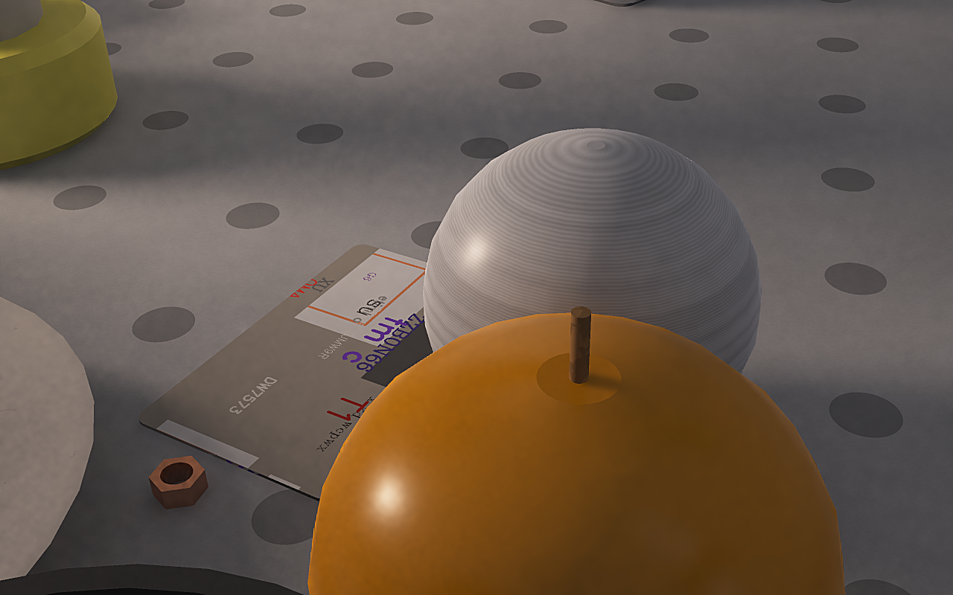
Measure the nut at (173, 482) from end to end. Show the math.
Physical size ~ 1.1 cm
Edges: (151, 486), (206, 478)
Size in pixels = sqrt((206 - 151)**2 + (486 - 478)**2) = 56 px
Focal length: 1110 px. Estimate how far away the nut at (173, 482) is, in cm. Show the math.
Distance from the camera = focal length * physical size / size in pixels = 1110 * 1.1 / 56 = 21.8 cm
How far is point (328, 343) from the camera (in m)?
0.266
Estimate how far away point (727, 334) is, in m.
0.198
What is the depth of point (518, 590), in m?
0.125
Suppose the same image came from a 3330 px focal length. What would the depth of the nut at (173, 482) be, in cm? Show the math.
Distance from the camera = focal length * physical size / size in pixels = 3330 * 1.1 / 56 = 65.4 cm
